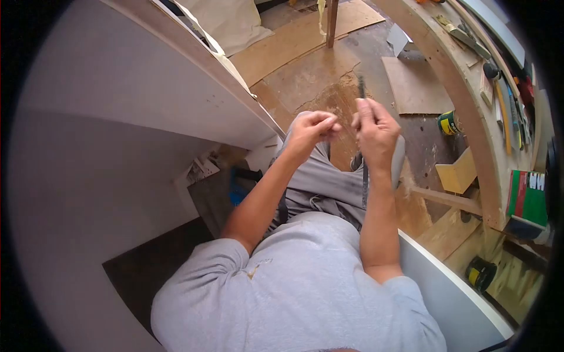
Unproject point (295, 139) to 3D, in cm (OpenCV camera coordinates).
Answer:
(2.6, -9.3, 38.6)

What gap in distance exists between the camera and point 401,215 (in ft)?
3.29

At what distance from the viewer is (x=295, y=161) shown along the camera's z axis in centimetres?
39.7

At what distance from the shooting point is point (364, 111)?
0.951 ft

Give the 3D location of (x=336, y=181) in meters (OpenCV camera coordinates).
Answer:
(0.169, -0.001, 0.553)

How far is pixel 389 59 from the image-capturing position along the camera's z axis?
91.6cm

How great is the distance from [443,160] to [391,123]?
3.863ft

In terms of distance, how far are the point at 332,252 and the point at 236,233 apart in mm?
222

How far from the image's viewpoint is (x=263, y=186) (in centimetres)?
41.3

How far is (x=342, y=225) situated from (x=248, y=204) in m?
0.25

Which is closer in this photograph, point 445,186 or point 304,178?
point 304,178

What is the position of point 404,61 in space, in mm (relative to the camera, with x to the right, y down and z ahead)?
(913, -907, 903)

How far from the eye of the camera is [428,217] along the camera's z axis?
3.313ft

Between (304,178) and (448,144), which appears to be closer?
(304,178)

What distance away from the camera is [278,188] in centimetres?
41.4

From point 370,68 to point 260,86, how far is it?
781 millimetres

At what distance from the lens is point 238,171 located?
71.9 centimetres

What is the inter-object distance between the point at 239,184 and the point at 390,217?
22.43 inches

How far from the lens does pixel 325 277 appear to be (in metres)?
0.25

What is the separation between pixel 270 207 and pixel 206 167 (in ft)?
1.51
